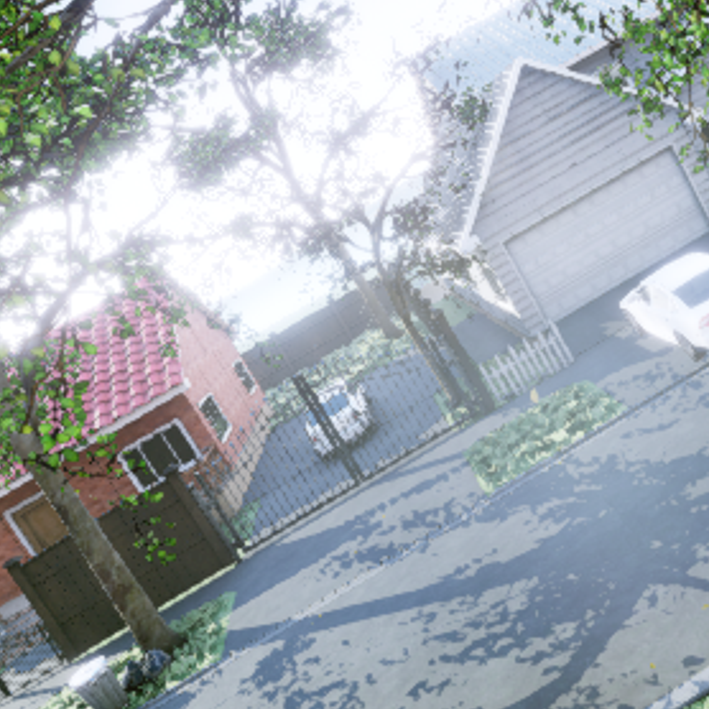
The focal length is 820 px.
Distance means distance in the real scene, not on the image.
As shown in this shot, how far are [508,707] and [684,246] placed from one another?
1420 centimetres

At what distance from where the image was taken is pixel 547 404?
1680 cm

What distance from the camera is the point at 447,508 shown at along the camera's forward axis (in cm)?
1514

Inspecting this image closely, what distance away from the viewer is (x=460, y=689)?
9.87 m

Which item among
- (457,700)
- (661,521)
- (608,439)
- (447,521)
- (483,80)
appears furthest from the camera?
(483,80)

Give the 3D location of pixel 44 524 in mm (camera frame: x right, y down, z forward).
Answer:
(-8446, 4656, 24760)

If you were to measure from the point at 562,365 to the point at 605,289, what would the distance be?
2.89m

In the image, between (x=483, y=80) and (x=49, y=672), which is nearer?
(x=49, y=672)

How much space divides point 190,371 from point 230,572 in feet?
28.3

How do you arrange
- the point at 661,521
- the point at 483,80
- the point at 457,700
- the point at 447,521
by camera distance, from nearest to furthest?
the point at 457,700 → the point at 661,521 → the point at 447,521 → the point at 483,80

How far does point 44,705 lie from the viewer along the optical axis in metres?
17.6

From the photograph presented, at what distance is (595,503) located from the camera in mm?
11978

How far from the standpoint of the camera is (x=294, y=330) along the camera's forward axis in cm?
4145

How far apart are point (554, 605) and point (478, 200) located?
1146 cm

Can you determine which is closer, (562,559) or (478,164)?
(562,559)

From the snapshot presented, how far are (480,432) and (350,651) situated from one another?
21.5 ft

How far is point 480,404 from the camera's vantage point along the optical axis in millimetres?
18584

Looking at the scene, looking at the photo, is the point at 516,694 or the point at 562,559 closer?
the point at 516,694

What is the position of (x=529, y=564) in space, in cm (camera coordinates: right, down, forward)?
(253, 295, 1152)

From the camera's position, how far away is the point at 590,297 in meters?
20.1

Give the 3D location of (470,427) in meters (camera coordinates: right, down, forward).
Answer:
(2.72, 1.62, 18.44)

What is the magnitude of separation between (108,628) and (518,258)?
12567mm

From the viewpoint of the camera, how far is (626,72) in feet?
31.5
